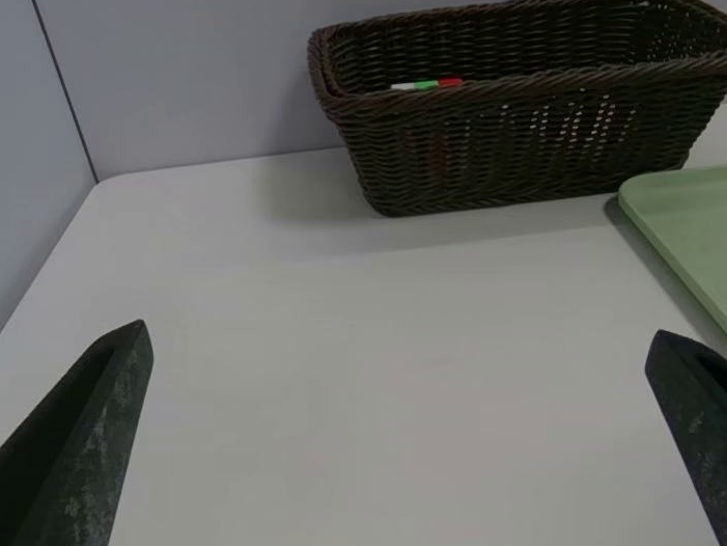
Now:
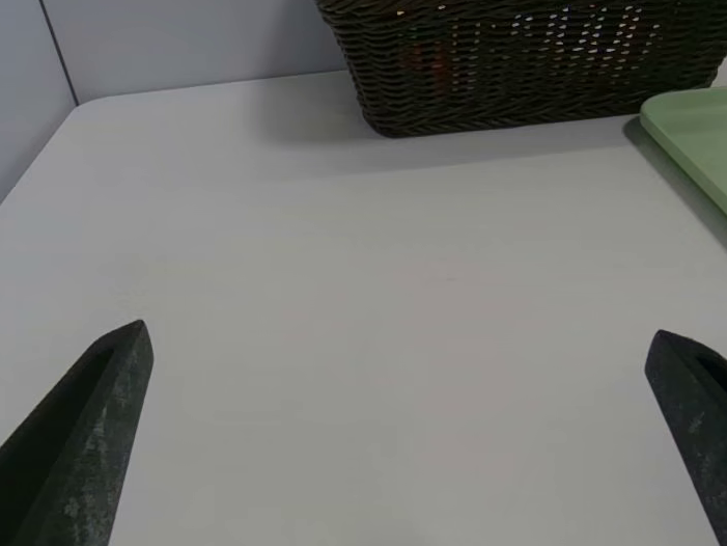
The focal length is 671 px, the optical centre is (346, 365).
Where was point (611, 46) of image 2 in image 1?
[589, 136]
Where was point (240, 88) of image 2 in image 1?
[248, 166]
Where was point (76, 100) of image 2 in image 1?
[96, 177]
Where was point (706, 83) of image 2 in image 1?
[678, 165]
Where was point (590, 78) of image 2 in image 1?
[572, 163]
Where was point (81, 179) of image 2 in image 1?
[103, 257]
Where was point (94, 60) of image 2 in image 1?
[113, 141]
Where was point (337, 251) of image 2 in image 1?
[342, 332]
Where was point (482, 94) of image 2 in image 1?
[473, 179]
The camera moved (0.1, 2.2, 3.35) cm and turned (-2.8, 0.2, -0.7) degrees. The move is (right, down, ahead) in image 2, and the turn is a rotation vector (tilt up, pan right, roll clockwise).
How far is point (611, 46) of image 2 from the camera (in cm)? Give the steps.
Same point in image 1: (589, 136)
Lens distortion: small
With the camera's turn undone = (589, 136) rotated by (2.8, -0.2, 0.7) degrees = (594, 102)
Shift in y = 102 - 46 = 56 px
Pixels from centre = 102 - 365 = -263 px
Depth = (focal length * move down - pixels from centre * move ahead) / shift = (671 * 2.2 - (-263) * 3.35) / 56 = (1476.2 - (-881.05)) / 56 = 2357.25 / 56 = 42.1 cm
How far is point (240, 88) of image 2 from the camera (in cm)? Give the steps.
Same point in image 1: (248, 166)
Lens distortion: small
With the camera's turn undone = (248, 166) rotated by (2.8, -0.2, 0.7) degrees = (247, 128)
Shift in y = 128 - 88 = 40 px
Pixels from centre = 128 - 365 = -237 px
Depth = (focal length * move down - pixels from centre * move ahead) / shift = (671 * 2.2 - (-237) * 3.35) / 40 = (1476.2 - (-793.95)) / 40 = 2270.15 / 40 = 56.8 cm
